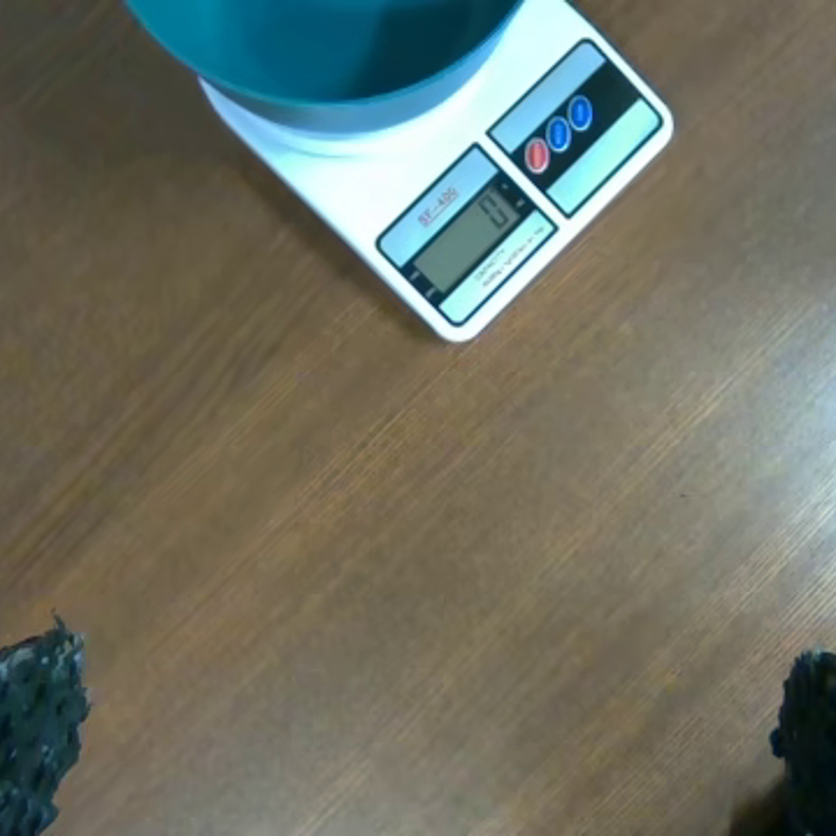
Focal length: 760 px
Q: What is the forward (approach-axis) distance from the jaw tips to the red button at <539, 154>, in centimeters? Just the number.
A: 29.8
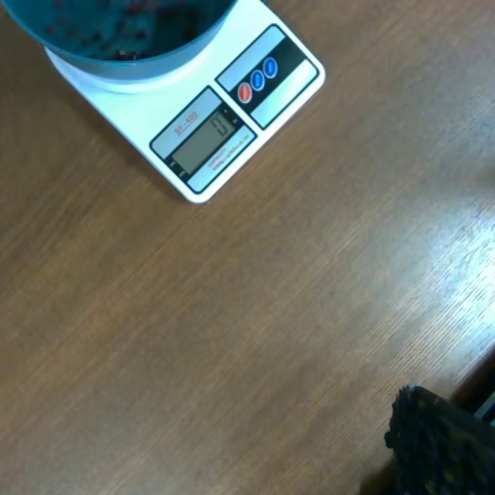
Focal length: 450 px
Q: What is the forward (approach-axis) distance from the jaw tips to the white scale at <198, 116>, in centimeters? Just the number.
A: 28.7
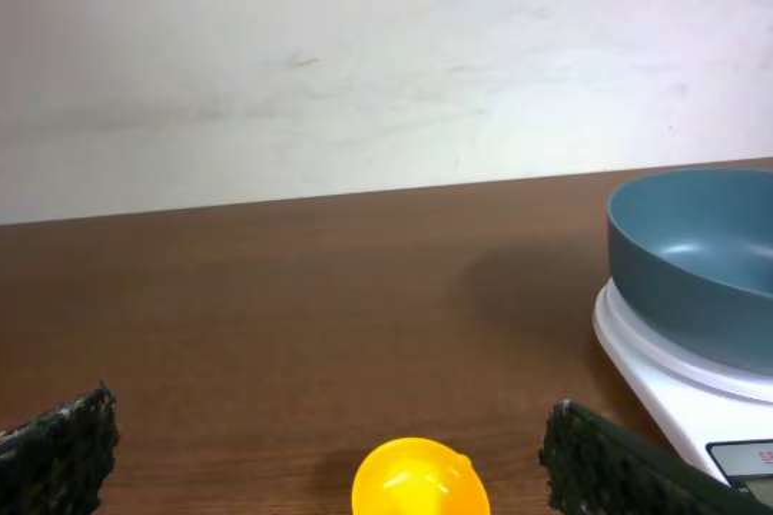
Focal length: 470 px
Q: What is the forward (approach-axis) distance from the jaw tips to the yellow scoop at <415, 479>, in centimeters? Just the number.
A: 9.1
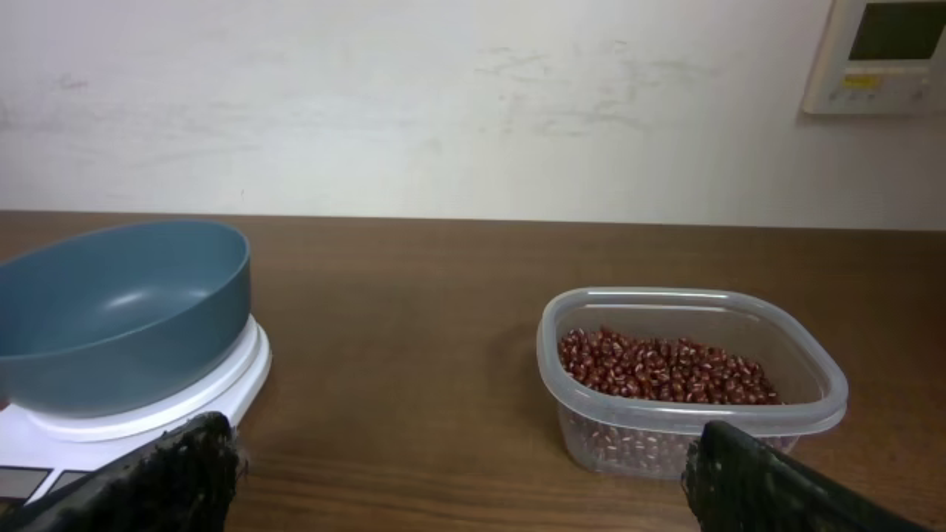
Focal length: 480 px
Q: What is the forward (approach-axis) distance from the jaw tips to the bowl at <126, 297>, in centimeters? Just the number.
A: 25.4
